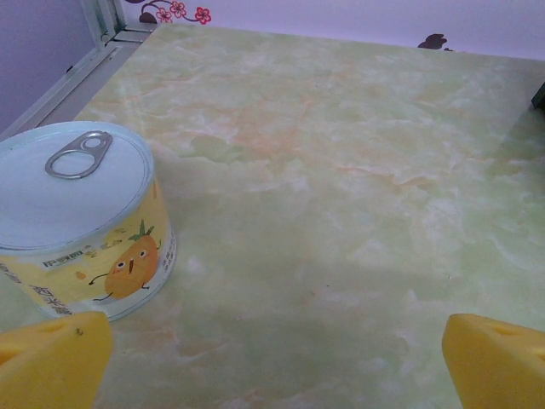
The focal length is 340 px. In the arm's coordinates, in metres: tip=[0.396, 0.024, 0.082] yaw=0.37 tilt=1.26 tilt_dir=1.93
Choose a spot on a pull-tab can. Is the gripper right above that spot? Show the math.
Pull-tab can: at (88, 240)
Spot straight below the gripper: (268, 379)
Offset right in the picture ≈ -0.069 m
Offset up in the picture ≈ 0.028 m
Picture right, in the arm's axes = (cos(yaw), sin(yaw)) = (cos(0.37), sin(0.37)) = (0.932, 0.362)
Picture up, in the arm's axes = (-sin(yaw), cos(yaw)) = (-0.362, 0.932)
Move = offset right × picture right + offset up × picture up = -0.069 × (0.932, 0.362) + 0.028 × (-0.362, 0.932) = (-0.074, 0.001) m
Goal = tip + move = (0.396, 0.024) + (-0.074, 0.001) = (0.322, 0.025) m
Distance to move = √((-0.074)² + 0.001²) = 0.074 m
Lined up (within 0.02 m)? 0.074 ≥ 0.02, so no
